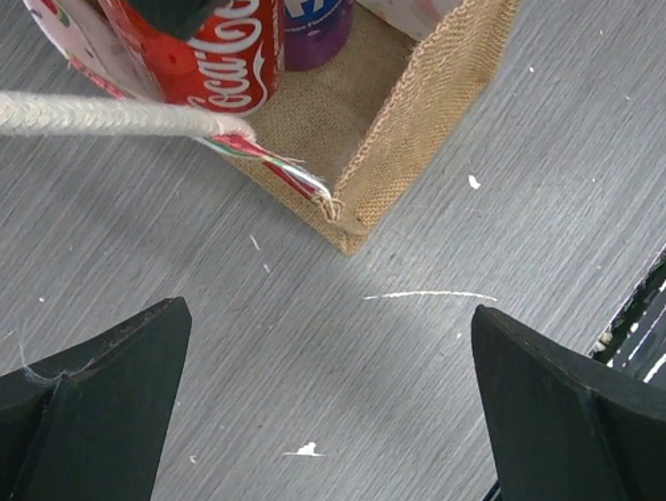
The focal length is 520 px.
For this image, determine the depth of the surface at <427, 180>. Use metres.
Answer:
0.317 metres
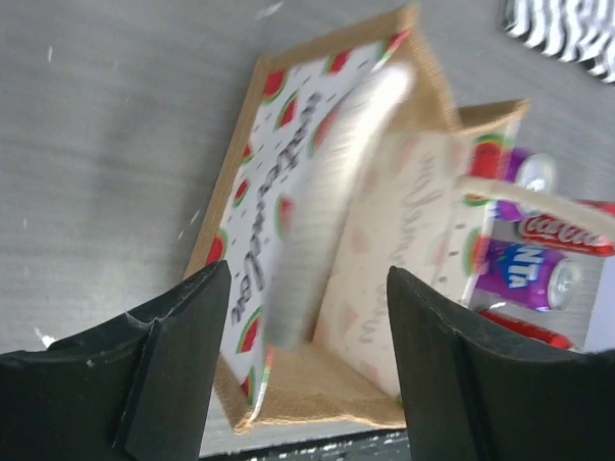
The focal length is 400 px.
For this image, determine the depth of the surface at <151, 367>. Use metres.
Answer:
0.079 metres
